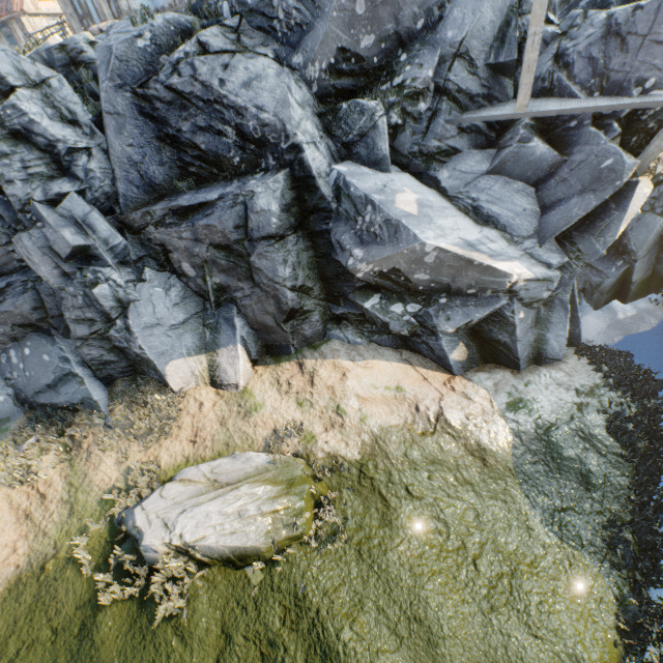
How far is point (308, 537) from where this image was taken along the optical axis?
250 inches

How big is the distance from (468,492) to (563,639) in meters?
2.51

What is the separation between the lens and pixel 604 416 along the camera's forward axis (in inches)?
330

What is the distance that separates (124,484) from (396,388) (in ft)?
22.7

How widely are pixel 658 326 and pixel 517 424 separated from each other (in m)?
7.56

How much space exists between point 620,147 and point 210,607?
1268 cm

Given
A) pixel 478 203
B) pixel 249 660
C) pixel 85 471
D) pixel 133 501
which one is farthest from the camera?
pixel 478 203

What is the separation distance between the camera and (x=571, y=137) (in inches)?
331

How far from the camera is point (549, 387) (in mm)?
9242

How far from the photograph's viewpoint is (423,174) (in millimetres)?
9812

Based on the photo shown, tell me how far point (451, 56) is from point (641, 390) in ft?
34.0

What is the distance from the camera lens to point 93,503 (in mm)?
7434

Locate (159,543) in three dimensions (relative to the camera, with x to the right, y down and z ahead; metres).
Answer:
(-3.30, 4.06, 6.35)

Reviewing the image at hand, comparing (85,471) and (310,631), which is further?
(85,471)

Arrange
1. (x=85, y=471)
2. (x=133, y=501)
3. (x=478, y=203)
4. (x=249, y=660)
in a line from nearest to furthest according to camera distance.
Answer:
(x=249, y=660)
(x=133, y=501)
(x=85, y=471)
(x=478, y=203)

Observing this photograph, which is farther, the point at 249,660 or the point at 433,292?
the point at 433,292

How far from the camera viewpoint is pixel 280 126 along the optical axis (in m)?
7.80

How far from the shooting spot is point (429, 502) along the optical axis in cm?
706

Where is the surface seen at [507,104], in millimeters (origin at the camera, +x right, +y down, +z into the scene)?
(4924, -6377, 9297)

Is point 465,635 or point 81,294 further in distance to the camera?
point 81,294

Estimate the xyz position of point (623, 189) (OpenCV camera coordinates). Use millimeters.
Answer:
(7106, -3471, 8078)

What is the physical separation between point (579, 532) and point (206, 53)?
13.2 m

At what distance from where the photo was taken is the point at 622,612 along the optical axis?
5840 millimetres
